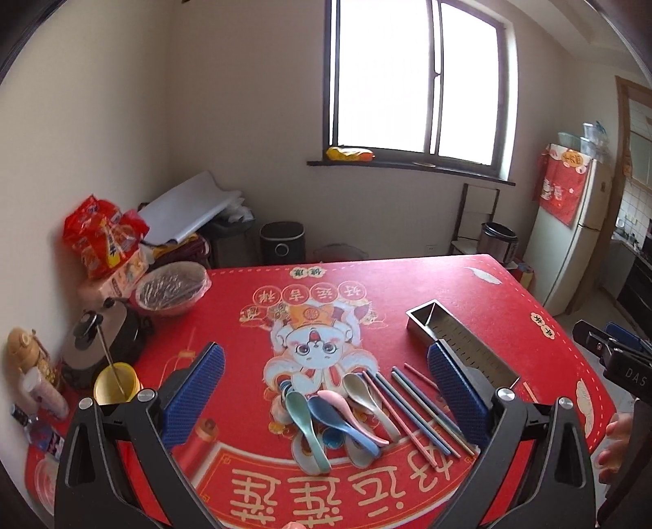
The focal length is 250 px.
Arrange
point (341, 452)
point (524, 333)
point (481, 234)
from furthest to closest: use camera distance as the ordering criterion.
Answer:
point (481, 234)
point (524, 333)
point (341, 452)

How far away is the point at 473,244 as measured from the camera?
1.565 meters

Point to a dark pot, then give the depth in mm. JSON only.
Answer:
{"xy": [120, 327], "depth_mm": 404}

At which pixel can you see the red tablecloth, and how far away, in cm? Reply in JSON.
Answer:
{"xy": [326, 293], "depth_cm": 63.4}

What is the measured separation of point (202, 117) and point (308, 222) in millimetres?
853

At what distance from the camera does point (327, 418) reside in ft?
1.133

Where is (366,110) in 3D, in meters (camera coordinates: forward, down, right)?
(1.234, -0.936, 0.251)

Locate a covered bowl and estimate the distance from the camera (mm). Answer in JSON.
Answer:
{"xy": [173, 287], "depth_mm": 529}

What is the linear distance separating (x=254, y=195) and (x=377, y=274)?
2.927ft

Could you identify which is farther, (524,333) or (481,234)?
(481,234)

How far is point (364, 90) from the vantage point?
116.0 cm

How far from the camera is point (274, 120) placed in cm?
110.3

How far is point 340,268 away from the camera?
2.409ft

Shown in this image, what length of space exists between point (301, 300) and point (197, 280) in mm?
261

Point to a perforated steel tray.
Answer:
(461,350)

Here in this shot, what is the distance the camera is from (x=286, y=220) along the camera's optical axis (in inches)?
54.52

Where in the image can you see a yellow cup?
[112,385]

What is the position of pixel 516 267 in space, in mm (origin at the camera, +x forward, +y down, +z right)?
(1352, -23, 1320)

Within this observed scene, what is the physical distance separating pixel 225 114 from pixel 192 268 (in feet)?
3.043

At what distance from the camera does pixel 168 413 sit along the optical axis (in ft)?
0.205

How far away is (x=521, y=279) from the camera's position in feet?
4.995

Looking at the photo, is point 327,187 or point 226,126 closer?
point 226,126
